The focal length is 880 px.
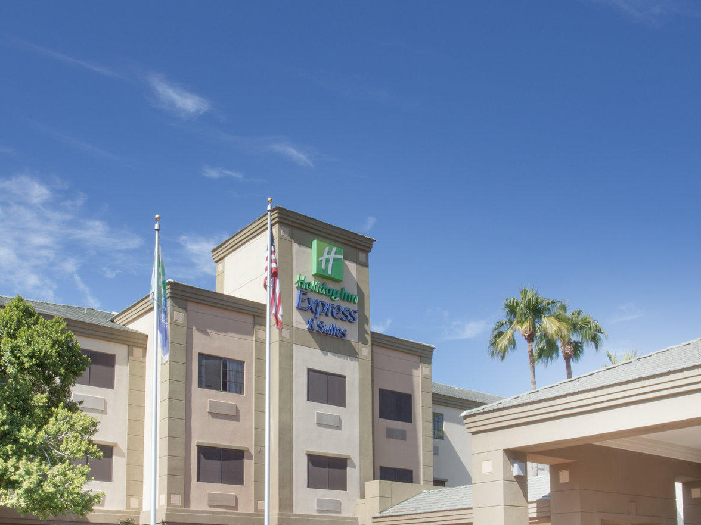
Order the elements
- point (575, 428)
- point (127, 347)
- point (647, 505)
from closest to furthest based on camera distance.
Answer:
point (575, 428) < point (647, 505) < point (127, 347)

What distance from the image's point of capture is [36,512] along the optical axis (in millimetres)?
22359

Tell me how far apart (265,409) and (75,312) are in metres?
9.56

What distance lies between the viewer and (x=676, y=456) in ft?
91.6

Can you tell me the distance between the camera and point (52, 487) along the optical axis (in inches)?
849

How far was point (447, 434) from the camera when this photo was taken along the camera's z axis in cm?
4082

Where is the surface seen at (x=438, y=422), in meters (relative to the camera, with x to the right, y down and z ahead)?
(4.01, 7.36, 40.61)

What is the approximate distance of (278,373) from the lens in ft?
106

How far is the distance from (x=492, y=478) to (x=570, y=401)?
3324 mm

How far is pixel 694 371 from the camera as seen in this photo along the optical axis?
1889 centimetres

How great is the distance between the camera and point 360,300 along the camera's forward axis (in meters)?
36.1

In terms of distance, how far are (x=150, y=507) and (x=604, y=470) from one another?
13606 millimetres

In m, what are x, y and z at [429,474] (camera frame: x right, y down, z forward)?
(3.30, 8.90, 37.00)

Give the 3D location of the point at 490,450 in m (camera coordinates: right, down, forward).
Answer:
(3.71, 5.01, 23.53)

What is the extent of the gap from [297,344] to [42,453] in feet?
40.6

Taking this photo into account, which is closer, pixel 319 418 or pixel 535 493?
pixel 535 493

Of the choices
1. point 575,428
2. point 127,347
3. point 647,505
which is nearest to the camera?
point 575,428

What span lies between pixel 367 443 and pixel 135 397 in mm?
9328

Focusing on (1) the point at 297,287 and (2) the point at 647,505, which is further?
(1) the point at 297,287

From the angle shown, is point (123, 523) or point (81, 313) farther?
point (81, 313)

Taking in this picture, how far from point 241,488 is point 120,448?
4.54 metres

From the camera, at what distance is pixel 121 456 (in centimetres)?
3034

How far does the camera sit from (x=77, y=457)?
81.1 ft
